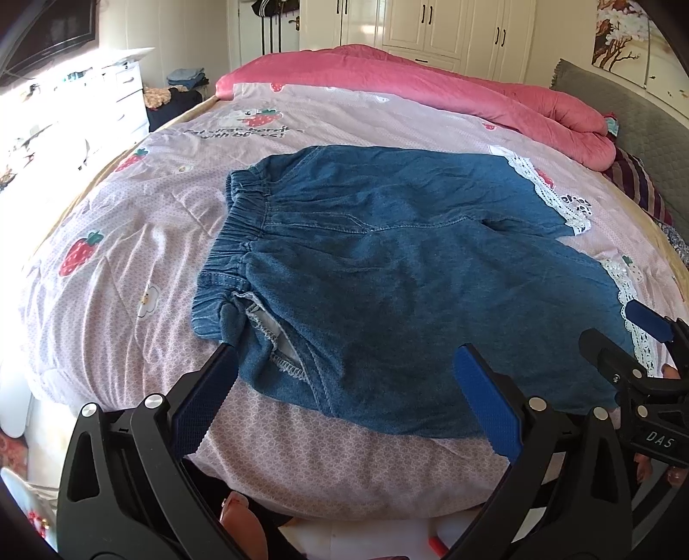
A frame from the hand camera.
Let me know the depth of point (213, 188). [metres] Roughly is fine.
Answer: 0.28 metres
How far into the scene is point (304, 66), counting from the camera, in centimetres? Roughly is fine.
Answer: 64 centimetres
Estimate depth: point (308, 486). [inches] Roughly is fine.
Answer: 5 inches
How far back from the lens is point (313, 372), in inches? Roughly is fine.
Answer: 5 inches
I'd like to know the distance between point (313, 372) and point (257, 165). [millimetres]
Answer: 241 millimetres
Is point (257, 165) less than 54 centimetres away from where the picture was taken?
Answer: yes
